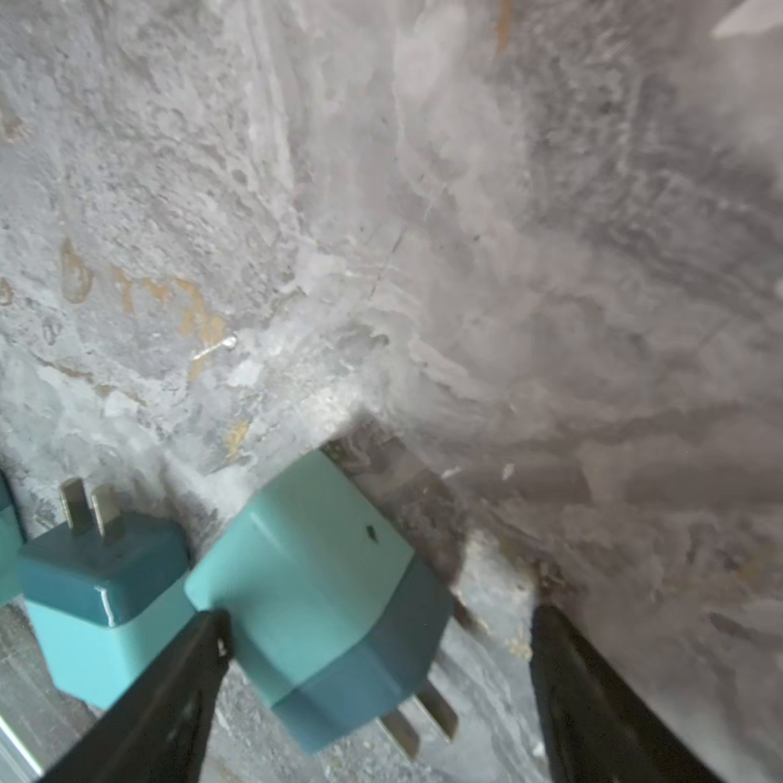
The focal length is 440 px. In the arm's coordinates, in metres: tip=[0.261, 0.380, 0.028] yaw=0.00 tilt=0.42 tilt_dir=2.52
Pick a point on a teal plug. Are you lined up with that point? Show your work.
Teal plug: at (314, 562)
Spot straight below the gripper: (388, 637)
Offset right in the picture ~ -0.011 m
Offset up in the picture ~ 0.022 m
Picture right, in the arm's axes = (cos(yaw), sin(yaw)) = (cos(0.00), sin(0.00)) = (1.000, 0.000)
Picture up, in the arm's axes = (-sin(yaw), cos(yaw)) = (0.000, 1.000)
Move = offset right * picture right + offset up * picture up = -0.011 * (1.000, 0.000) + 0.022 * (0.000, 1.000) = (-0.011, 0.022) m
New position = tip + move = (0.261, 0.380) + (-0.011, 0.022) = (0.250, 0.402) m
Distance to move = sqrt((-0.011)**2 + 0.022**2) = 0.025 m
Lined up (within 0.02 m)? 0.025 >= 0.02, so no
